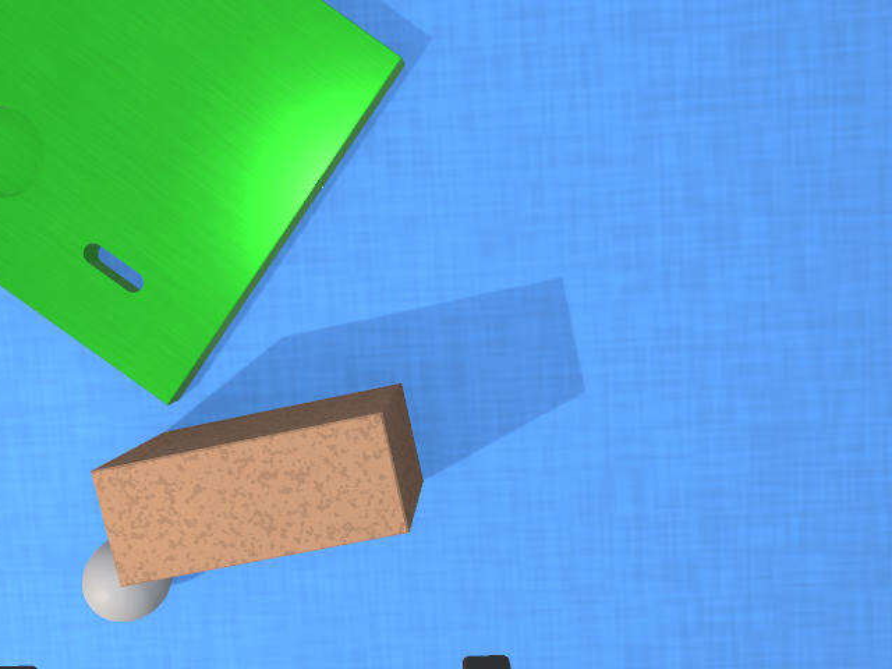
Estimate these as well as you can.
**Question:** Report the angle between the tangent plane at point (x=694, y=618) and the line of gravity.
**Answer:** 90 deg.

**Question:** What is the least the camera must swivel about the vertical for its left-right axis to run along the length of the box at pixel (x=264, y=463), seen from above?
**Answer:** 12 deg.

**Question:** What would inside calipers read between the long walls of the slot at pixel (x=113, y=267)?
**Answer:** 10 millimeters.

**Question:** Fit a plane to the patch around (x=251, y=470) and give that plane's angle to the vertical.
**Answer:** 90 deg.

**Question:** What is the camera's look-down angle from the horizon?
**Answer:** 84 deg.

